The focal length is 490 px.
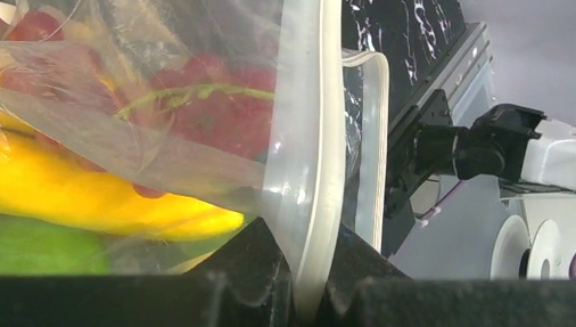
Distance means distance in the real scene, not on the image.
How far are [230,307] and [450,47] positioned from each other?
2.384 ft

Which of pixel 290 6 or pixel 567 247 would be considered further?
pixel 567 247

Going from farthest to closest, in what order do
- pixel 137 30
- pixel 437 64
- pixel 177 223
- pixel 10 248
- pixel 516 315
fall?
pixel 437 64 → pixel 10 248 → pixel 177 223 → pixel 137 30 → pixel 516 315

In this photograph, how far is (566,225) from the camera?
0.983 meters

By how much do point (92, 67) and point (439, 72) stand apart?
1.894 ft

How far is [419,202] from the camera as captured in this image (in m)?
0.646

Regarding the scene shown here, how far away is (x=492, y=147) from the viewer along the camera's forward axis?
523mm

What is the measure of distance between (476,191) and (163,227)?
70.2 cm

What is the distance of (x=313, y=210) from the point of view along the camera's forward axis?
0.089m

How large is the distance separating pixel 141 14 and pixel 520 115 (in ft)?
1.549

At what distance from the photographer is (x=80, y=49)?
19.1 centimetres

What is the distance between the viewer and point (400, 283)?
3.4 cm

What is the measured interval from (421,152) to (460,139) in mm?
55

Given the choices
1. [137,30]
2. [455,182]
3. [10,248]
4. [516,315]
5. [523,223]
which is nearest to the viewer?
[516,315]

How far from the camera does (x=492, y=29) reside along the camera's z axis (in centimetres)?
76.4

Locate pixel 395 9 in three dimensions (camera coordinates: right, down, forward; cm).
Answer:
(13.0, -18.5, 57.6)

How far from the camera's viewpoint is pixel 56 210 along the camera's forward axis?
7.87 inches

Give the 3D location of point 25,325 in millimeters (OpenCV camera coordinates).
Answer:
(-17, 11, 33)

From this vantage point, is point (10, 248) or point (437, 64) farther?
point (437, 64)

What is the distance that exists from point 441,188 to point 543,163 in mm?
202

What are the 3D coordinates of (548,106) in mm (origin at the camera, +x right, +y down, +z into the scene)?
(437, -95, 799)

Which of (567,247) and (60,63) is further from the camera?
(567,247)

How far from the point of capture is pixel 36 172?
0.198 metres
